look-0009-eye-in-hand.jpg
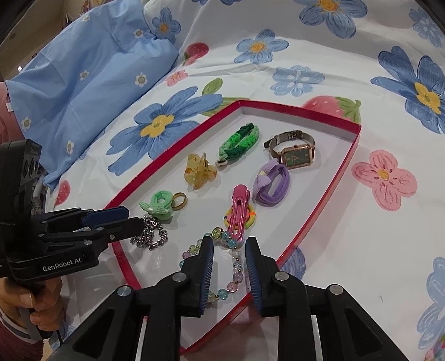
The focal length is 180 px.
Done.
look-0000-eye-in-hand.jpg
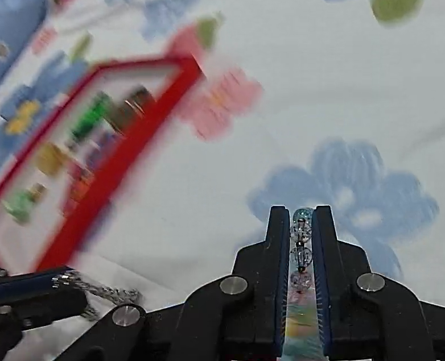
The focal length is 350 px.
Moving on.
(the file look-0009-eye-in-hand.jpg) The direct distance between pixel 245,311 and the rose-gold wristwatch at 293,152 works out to 15.8 cm.
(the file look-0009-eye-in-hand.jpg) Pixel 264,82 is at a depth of 34.9 cm.
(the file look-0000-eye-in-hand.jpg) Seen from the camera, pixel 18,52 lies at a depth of 69.4 cm.
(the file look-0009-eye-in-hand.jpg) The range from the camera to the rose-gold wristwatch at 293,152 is 18.3 cm.
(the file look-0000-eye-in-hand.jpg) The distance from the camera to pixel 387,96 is 22.3 cm.
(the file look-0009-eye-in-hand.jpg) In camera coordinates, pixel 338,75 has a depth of 26.3 cm.
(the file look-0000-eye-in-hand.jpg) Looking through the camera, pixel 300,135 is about 24.2 cm away.
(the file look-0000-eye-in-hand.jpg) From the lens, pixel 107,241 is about 26.8 cm away.
